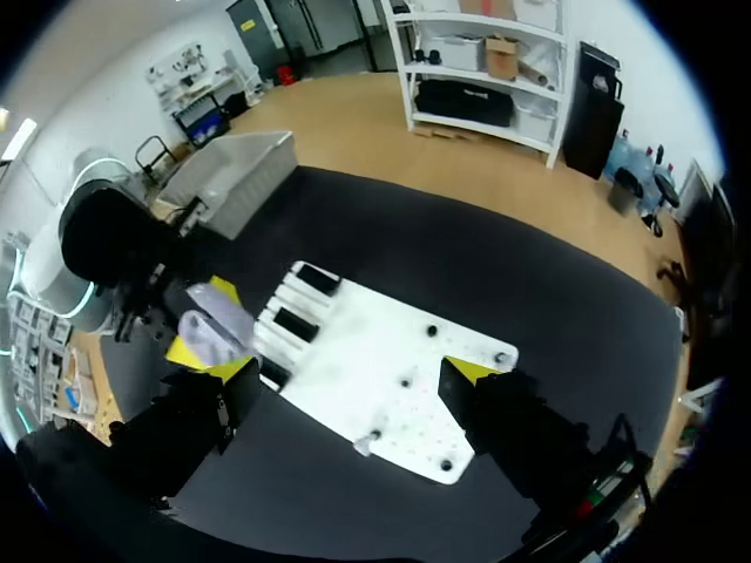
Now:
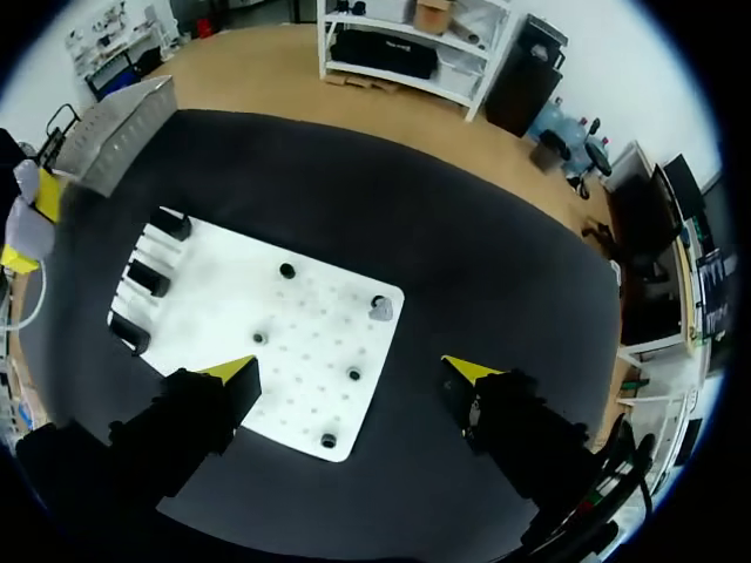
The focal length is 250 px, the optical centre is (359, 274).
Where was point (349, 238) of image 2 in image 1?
[477, 305]
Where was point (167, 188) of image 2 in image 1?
[302, 243]
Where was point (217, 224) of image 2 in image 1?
[364, 285]
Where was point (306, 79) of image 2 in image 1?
[396, 130]
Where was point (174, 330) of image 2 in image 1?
[318, 372]
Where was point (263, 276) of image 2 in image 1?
[409, 333]
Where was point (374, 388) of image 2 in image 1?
hidden
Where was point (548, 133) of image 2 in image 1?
[621, 170]
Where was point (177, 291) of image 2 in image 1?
[324, 339]
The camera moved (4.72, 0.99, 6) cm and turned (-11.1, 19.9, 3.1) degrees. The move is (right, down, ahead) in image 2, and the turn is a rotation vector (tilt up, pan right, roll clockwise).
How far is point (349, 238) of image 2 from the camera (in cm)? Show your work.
In image 1: (477, 305)
Lens distortion: too large to triangulate
Estimated depth ~ 23.0 cm
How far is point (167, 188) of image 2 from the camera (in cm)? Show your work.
In image 1: (302, 243)
Lens distortion: too large to triangulate
Estimated depth ~ 23.7 cm
